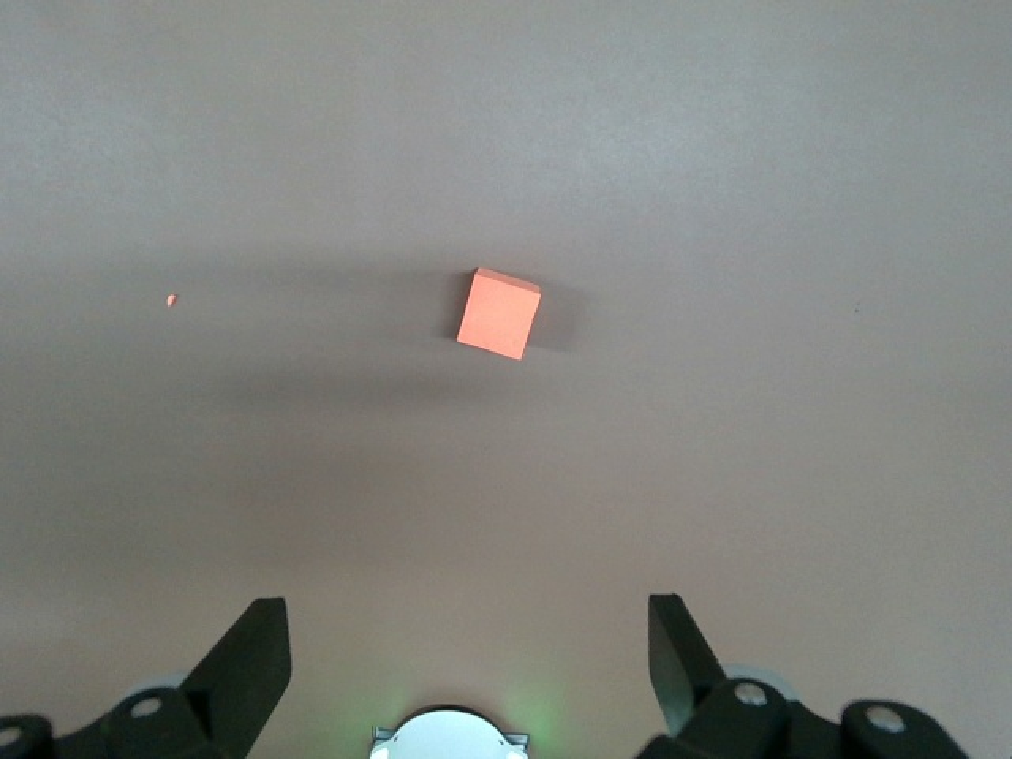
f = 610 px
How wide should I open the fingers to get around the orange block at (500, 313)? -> Approximately 5.9 cm.
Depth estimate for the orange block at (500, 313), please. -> Close to 51.8 cm.
